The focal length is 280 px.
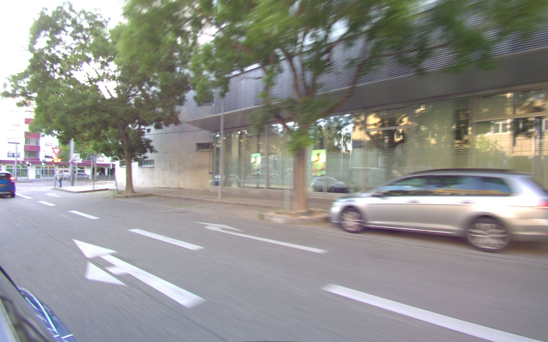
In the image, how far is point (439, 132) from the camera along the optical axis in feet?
33.5

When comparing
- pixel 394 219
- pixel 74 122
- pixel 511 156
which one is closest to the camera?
pixel 394 219

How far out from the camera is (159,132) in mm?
22083

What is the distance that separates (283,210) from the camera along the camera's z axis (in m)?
9.93

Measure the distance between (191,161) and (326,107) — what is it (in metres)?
14.1

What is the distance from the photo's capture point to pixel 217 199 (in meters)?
14.1

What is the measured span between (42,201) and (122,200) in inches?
180

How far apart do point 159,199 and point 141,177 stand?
322 inches

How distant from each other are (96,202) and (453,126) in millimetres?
16835

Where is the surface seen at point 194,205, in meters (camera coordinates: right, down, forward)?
(-3.48, 1.60, 13.11)

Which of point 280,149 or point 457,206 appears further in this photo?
point 280,149

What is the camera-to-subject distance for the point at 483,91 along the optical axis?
914 cm

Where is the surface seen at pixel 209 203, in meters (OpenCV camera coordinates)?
(-2.85, 1.57, 13.59)

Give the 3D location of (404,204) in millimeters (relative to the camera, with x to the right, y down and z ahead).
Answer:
(2859, 713, 6036)

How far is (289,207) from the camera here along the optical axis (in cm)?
1067

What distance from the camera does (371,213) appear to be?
6518 mm

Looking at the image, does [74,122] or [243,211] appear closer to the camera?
[243,211]

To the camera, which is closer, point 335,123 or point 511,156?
point 511,156

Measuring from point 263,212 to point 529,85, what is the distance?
904 centimetres

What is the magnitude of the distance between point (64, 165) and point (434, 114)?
7696 cm

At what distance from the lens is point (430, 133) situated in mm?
10419

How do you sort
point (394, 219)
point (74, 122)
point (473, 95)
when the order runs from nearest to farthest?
point (394, 219), point (473, 95), point (74, 122)

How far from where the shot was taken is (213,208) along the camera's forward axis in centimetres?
1205
